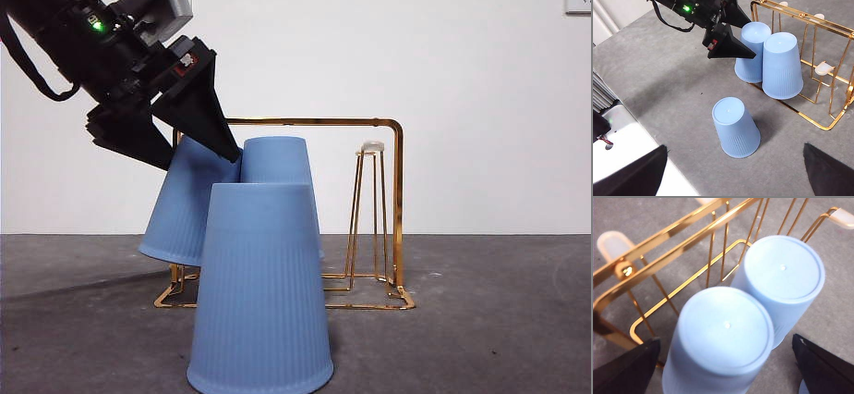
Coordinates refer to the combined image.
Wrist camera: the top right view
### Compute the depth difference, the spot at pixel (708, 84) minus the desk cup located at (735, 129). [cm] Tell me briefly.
by 21.2 cm

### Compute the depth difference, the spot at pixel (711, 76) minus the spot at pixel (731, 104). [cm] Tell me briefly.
by 22.8 cm

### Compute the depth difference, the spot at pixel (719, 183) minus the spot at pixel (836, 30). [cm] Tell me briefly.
by 8.5 cm

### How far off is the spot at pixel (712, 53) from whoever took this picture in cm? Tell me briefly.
Roughly 38.3 cm.

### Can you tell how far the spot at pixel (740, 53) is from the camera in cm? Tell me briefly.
38.9 cm, roughly.

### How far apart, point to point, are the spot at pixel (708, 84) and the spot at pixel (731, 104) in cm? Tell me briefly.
22.3 cm or so.

